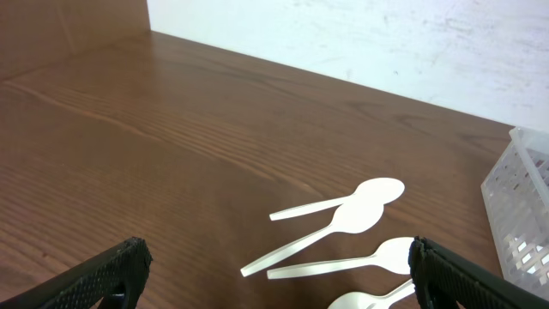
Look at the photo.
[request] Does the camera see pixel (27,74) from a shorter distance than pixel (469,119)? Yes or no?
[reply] Yes.
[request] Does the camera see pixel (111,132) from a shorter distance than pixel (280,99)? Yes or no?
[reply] Yes.
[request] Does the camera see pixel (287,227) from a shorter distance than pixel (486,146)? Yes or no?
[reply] Yes.
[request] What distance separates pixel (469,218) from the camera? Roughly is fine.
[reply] Roughly 333 mm.
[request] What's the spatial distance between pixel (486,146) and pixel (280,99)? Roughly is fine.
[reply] Roughly 361 mm.
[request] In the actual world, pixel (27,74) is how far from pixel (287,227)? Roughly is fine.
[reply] Roughly 504 mm.
